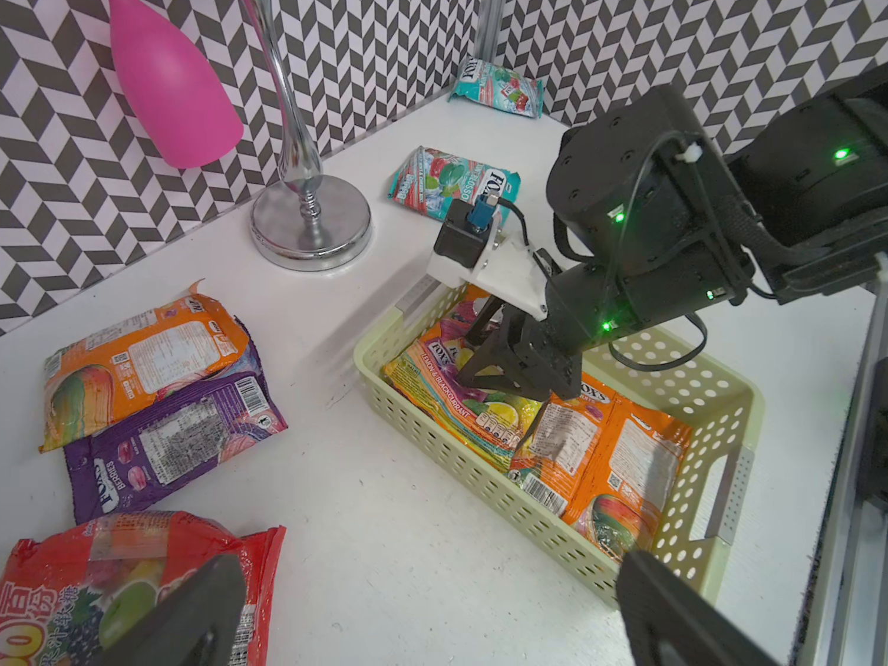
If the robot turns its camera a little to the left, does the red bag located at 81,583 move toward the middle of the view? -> Yes.
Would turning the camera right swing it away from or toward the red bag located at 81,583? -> Away from.
